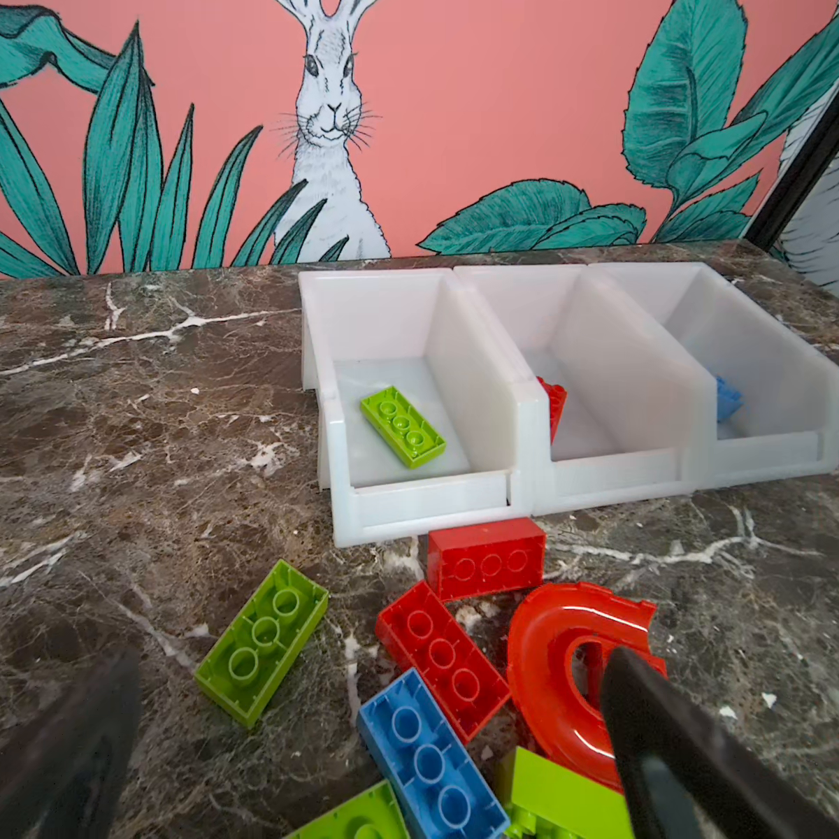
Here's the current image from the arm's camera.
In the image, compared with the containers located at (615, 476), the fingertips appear lower.
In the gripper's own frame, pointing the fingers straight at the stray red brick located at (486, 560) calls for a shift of 0.069 metres to the right and 0.102 metres down.
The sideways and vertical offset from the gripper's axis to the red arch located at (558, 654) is 0.100 metres to the right and 0.127 metres down.
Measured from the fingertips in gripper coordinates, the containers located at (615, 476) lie 0.159 metres to the right, 0.081 metres down and 0.180 metres forward.
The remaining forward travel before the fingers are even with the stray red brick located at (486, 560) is 0.136 metres.
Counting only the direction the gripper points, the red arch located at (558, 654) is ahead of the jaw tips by 0.099 metres.
